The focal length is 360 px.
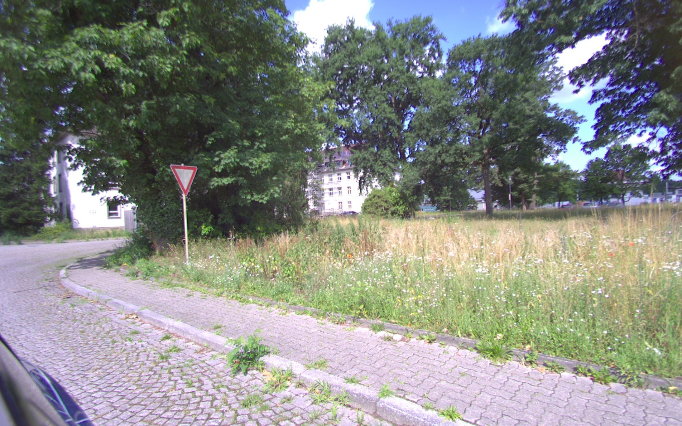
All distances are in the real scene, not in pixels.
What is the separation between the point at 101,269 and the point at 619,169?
3203 inches

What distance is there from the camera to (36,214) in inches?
1484

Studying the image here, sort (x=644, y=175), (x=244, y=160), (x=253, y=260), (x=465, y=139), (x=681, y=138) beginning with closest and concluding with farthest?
(x=253, y=260), (x=244, y=160), (x=681, y=138), (x=465, y=139), (x=644, y=175)

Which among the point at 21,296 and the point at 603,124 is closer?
the point at 21,296

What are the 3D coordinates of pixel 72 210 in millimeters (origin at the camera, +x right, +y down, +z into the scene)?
(-30994, -287, 40776)

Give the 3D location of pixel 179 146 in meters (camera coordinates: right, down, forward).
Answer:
(-5.84, -2.34, 12.86)

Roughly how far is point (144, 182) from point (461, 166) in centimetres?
3480

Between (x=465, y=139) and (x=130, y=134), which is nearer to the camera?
(x=130, y=134)

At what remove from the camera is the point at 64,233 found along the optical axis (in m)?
37.4

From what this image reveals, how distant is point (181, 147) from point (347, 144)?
147 ft

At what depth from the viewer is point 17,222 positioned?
36.7m

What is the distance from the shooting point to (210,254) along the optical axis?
30.0ft

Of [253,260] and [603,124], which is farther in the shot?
[603,124]

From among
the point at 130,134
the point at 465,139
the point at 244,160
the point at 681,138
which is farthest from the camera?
the point at 465,139

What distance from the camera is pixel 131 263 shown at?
426 inches

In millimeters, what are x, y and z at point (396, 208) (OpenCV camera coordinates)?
(5503, -479, 35455)

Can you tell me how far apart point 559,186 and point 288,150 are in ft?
240

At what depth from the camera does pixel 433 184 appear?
4391cm

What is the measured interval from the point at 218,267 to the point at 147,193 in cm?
485

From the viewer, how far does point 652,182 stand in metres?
63.2

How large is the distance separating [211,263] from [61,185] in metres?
48.4

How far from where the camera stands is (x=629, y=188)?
62.9 meters

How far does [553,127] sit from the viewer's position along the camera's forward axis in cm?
3213
